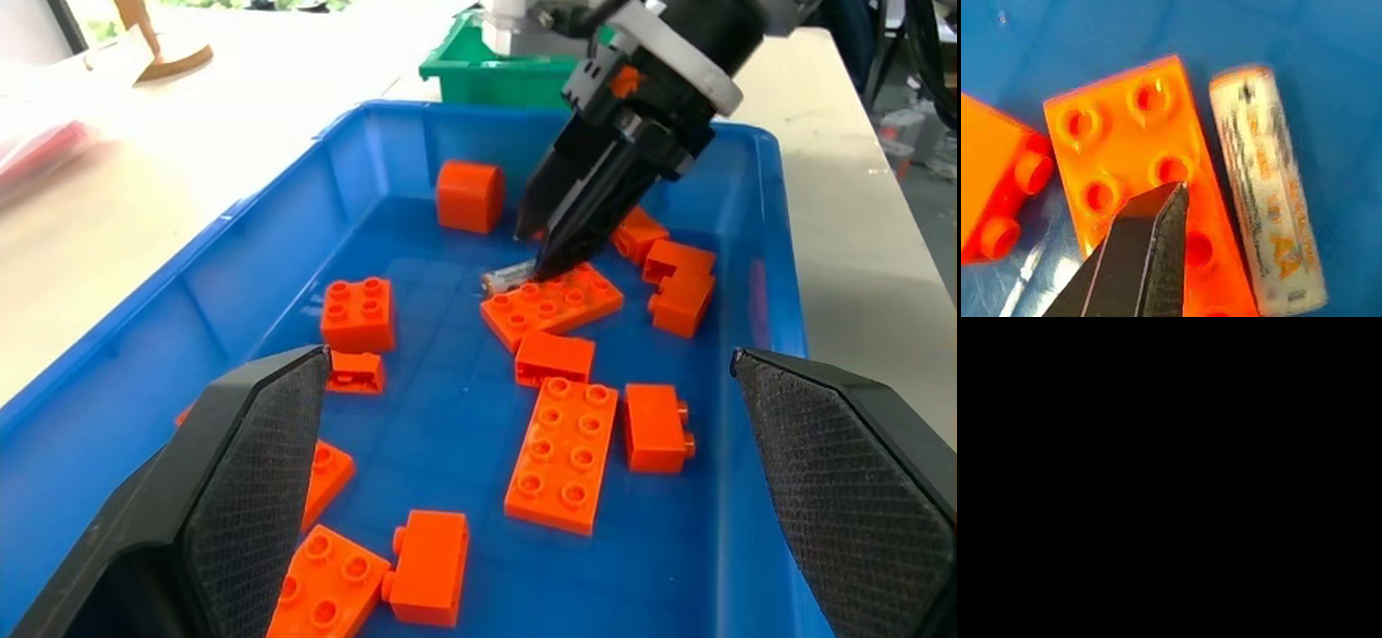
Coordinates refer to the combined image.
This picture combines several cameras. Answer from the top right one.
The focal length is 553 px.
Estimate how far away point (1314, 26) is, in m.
0.128
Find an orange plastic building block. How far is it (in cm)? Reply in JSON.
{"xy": [1133, 155], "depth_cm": 11.6}
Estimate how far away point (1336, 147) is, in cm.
12.2
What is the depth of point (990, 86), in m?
0.136
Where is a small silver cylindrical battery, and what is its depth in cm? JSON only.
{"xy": [1268, 189], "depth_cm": 11.2}
